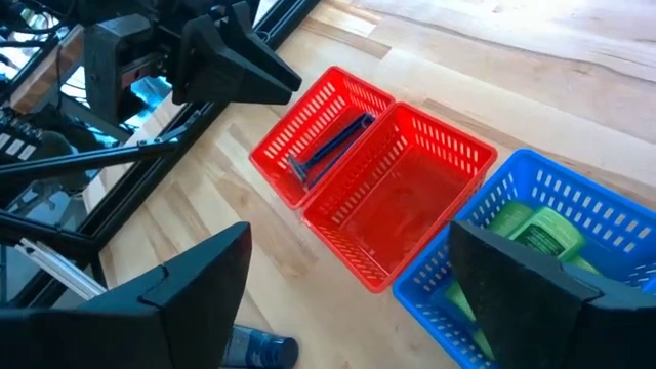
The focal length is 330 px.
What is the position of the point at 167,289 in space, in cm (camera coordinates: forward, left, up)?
(6.4, 3.0, -2.0)

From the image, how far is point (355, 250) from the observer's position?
0.332 metres

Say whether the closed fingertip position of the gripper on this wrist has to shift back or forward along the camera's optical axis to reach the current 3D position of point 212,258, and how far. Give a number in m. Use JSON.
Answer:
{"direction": "back", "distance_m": 0.031}

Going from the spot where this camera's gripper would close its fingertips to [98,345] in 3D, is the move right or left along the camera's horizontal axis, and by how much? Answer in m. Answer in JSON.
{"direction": "left", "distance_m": 0.041}

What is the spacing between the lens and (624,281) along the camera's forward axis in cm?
23.2

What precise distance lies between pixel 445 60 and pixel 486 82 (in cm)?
6.1

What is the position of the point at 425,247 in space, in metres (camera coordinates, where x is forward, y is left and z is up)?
(0.260, -0.077, -0.050)

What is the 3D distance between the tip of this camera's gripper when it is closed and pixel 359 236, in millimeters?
246

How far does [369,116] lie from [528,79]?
0.556 ft

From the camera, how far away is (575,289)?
6.2 centimetres

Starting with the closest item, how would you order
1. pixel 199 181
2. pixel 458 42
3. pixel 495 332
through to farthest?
pixel 495 332
pixel 458 42
pixel 199 181

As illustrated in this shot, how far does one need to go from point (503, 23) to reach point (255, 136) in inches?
13.82

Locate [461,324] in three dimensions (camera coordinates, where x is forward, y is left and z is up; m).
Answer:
(0.272, -0.111, -0.116)

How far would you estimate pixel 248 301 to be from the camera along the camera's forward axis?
0.383 meters

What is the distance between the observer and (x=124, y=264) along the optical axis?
1.703ft

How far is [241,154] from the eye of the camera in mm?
499

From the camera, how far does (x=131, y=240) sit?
0.536 m

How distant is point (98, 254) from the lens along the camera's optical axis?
0.563 m

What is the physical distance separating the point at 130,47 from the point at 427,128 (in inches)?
9.78

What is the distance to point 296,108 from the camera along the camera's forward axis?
40.1 cm

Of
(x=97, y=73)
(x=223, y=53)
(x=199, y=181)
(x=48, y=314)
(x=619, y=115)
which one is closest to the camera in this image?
(x=48, y=314)

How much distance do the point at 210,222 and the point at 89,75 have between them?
31.0cm

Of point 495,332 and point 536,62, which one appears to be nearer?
point 495,332

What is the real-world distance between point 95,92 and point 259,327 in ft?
0.916

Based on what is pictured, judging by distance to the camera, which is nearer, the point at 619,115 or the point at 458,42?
the point at 619,115

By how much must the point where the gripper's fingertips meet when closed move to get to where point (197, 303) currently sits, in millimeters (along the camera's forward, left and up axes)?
(-39, 38, -7)

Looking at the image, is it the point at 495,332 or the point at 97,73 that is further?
the point at 97,73
